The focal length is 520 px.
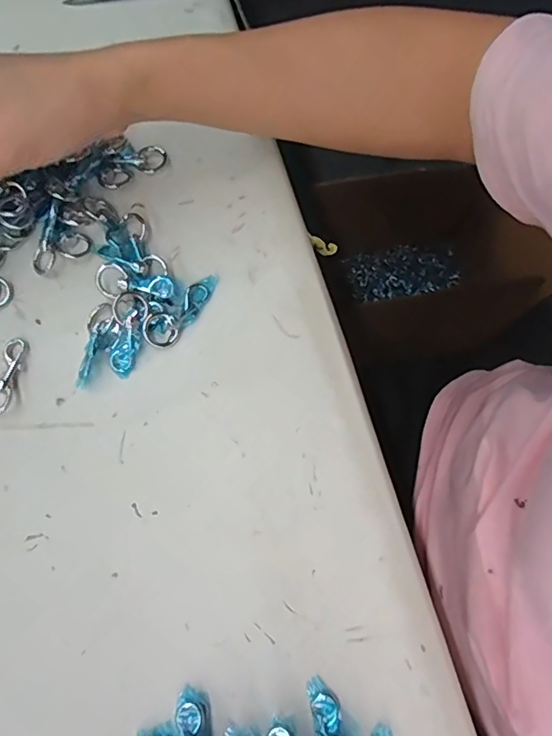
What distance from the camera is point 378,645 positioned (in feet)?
0.943

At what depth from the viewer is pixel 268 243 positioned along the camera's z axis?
1.141 ft

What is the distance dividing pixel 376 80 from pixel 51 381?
267 mm

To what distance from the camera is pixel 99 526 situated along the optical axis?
12.28 inches

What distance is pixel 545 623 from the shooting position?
28.0cm

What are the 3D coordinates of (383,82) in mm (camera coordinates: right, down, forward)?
(59, -157, 283)

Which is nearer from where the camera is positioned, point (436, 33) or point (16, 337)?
point (436, 33)

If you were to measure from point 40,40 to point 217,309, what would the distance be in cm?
26.9

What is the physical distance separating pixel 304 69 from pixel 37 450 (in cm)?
27.6

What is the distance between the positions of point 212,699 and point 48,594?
0.112m

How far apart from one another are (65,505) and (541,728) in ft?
0.982

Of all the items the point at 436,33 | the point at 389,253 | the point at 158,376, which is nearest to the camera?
the point at 436,33

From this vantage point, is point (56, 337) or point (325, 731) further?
point (56, 337)

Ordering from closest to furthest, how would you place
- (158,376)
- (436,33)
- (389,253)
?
(436,33)
(158,376)
(389,253)

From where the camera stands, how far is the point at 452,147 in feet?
1.027

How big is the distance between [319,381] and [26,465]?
0.624 feet

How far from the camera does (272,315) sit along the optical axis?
0.335 metres

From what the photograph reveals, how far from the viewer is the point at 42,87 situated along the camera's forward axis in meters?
0.280

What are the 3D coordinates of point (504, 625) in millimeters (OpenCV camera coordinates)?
(143, 161, 324)

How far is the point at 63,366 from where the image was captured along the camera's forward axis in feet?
1.108

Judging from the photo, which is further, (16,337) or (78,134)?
(16,337)

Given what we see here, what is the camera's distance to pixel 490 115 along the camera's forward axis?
0.271m

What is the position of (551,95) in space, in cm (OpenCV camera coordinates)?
(13.0, -13.0, 24.3)
